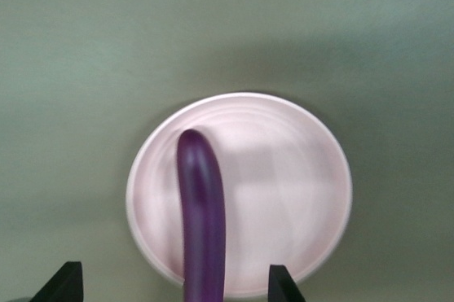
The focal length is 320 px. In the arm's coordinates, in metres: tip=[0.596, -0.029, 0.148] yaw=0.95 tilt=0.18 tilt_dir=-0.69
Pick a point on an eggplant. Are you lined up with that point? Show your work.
Eggplant: pixel (203, 232)
Spot straight below the gripper: (184, 208)
Gap right in the picture ≈ 0.015 m
Gap up in the picture ≈ -0.018 m
Picture right, in the arm's axes = (cos(yaw), sin(yaw)) = (cos(0.95), sin(0.95)) = (0.582, 0.813)
Picture up, in the arm's axes = (-sin(yaw), cos(yaw)) = (-0.813, 0.582)
Move = gap right * picture right + gap up * picture up = 0.015 * (0.582, 0.813) + (-0.018) * (-0.813, 0.582) = (0.023, 0.002) m
Goal = tip + move = (0.596, -0.029) + (0.023, 0.002) = (0.619, -0.027) m
Distance to move = sqrt(0.023^2 + 0.002^2) = 0.023 m
Lined up (within 0.02 m)? 0.023 >= 0.02, so no
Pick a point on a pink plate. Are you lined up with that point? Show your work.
Pink plate: pixel (292, 193)
Spot straight below the gripper: (184, 208)
Gap right in the picture ≈ 0.100 m
Gap up in the picture ≈ -0.005 m, ignoring height (the point only appears above the landing spot because of the viewpoint)
Picture right, in the arm's axes = (cos(yaw), sin(yaw)) = (cos(0.95), sin(0.95)) = (0.582, 0.813)
Picture up, in the arm's axes = (-sin(yaw), cos(yaw)) = (-0.813, 0.582)
Move = gap right * picture right + gap up * picture up = 0.100 * (0.582, 0.813) + (-0.005) * (-0.813, 0.582) = (0.062, 0.078) m
Goal = tip + move = (0.596, -0.029) + (0.062, 0.078) = (0.658, 0.049) m
Distance to move = sqrt(0.062^2 + 0.078^2) = 0.100 m
Lined up (within 0.02 m)? 0.100 >= 0.02, so no
